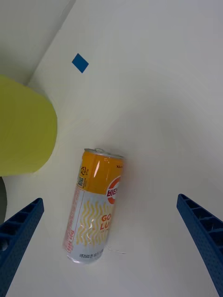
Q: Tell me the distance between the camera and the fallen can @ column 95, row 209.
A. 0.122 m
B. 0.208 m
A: B. 0.208 m
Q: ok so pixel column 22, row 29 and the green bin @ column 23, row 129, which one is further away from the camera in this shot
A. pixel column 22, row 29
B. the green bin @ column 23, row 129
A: A. pixel column 22, row 29
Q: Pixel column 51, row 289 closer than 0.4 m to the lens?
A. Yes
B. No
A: A. Yes
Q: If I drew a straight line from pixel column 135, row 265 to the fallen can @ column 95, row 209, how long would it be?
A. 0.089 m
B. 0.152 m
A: A. 0.089 m
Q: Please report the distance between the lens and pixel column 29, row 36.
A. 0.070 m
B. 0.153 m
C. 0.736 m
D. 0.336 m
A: D. 0.336 m
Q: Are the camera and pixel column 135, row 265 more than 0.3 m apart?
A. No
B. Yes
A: A. No
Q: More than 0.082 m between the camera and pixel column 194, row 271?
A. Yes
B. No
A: A. Yes
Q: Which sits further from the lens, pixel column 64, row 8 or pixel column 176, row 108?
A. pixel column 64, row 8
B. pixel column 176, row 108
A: A. pixel column 64, row 8
